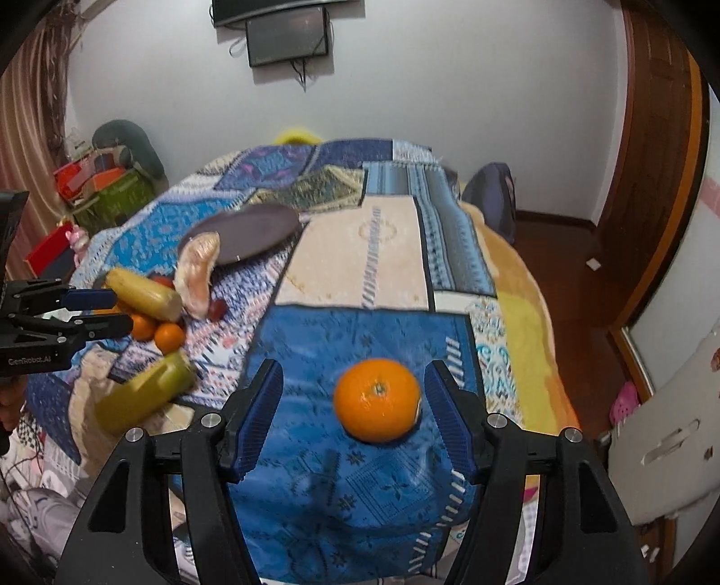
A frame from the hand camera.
**Question:** I need to know: is the point at (469, 181) over 720 mm from the camera? Reply YES or NO.
**Answer:** YES

**Question:** Estimate how far from the lens the point at (248, 326) is. Roughly is fine.
**Answer:** Approximately 265 mm

**Question:** How far apart, point to point, are the point at (503, 420) and the point at (248, 326)? Roughly is fine.
**Answer:** Approximately 247 mm

**Question:** Could you estimate how far the point at (441, 450) is from the camera? Roughly is fine.
**Answer:** Approximately 177 mm

**Question:** Would you say the point at (393, 179) or the point at (423, 84) is farther from the camera?
**Answer:** The point at (423, 84)

**Question:** How far away does the point at (370, 254) sit from the point where this was shot? Roughly is fine.
**Answer:** Approximately 344 mm

**Question:** So how far away from us is the point at (503, 420) in this picture? Roughly is fine.
**Answer:** Approximately 70 mm

**Question:** Work out how far the point at (393, 179) is from the point at (370, 254). Roughly is fine.
**Answer:** Approximately 276 mm

